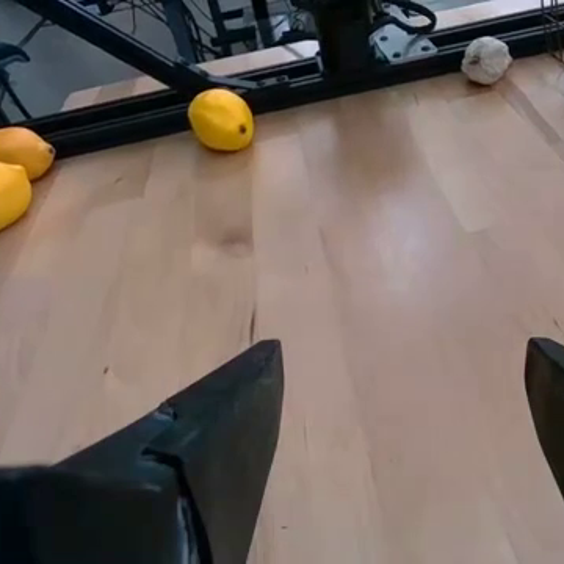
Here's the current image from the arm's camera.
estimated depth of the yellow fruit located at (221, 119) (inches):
17
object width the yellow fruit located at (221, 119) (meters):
0.05
